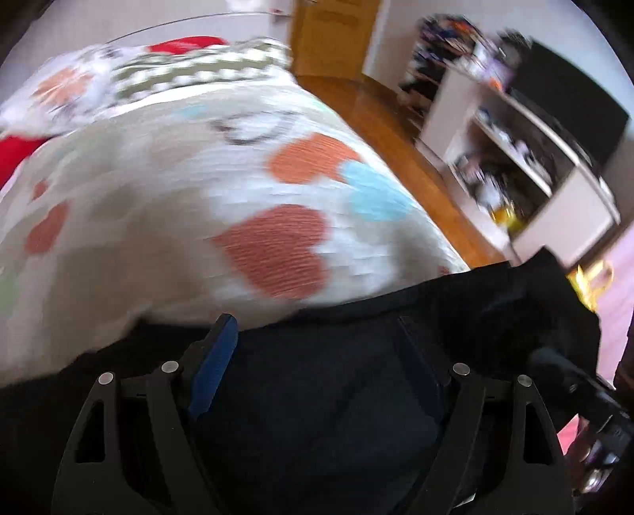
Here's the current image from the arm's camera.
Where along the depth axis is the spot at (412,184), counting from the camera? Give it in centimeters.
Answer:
118.1
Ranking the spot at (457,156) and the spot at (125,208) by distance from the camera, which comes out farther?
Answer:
spot at (457,156)
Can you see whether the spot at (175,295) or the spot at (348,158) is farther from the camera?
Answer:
spot at (348,158)
